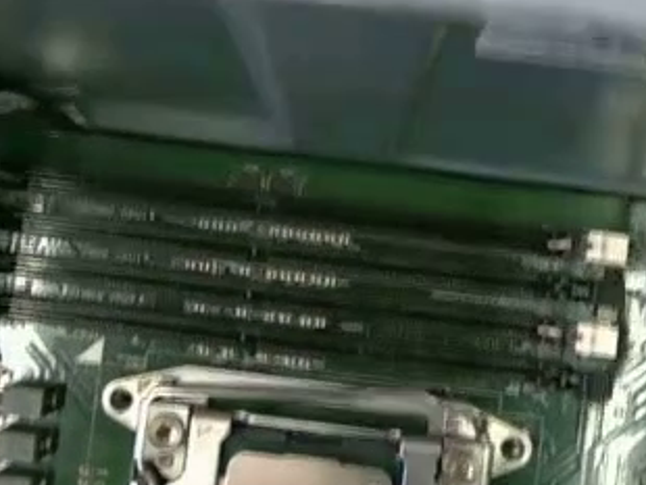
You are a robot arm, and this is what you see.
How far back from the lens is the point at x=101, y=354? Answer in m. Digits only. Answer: 0.202
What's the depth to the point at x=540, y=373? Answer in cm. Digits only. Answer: 19.7
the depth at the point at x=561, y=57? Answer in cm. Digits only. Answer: 10.0
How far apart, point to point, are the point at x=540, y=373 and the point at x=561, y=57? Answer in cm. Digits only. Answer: 11.3
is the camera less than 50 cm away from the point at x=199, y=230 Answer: Yes
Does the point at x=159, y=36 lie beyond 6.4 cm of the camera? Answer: Yes
